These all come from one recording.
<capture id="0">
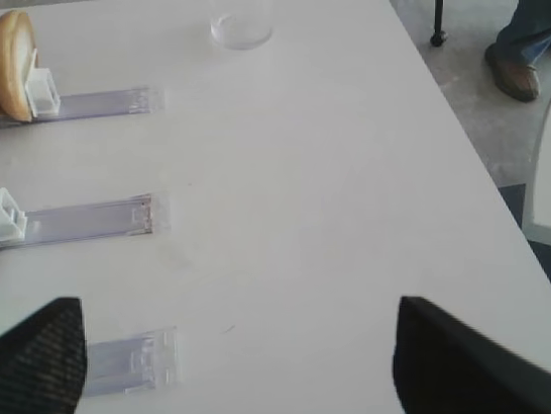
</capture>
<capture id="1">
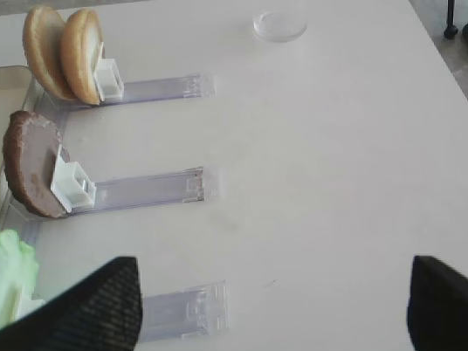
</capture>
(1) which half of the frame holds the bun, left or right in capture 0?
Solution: Left.
